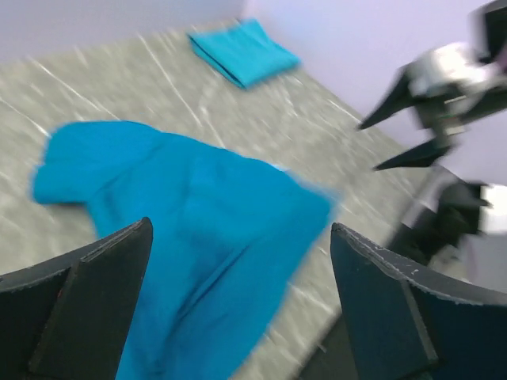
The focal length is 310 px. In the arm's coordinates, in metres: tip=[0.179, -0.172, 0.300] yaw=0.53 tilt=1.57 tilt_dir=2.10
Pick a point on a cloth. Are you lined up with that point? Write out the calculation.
Cloth: pixel (236, 223)
Spot straight below the gripper: (177, 354)
Gap right in the image ≈ 0.060 m
Gap up in the image ≈ 0.192 m
Image right, in the arm's axes = (cos(yaw), sin(yaw)) = (cos(0.53), sin(0.53)) = (0.863, 0.506)
Image up, in the arm's axes = (-sin(yaw), cos(yaw)) = (-0.506, 0.863)
Move = gap right × image right + gap up × image up = 0.060 × (0.863, 0.506) + 0.192 × (-0.506, 0.863) = (-0.045, 0.196) m
New position = tip + move = (0.179, -0.172) + (-0.045, 0.196) = (0.134, 0.024) m
Length of the move = √((-0.045)² + 0.196²) = 0.201 m
Lined up (within 0.02 m)? 0.201 ≥ 0.02, so no
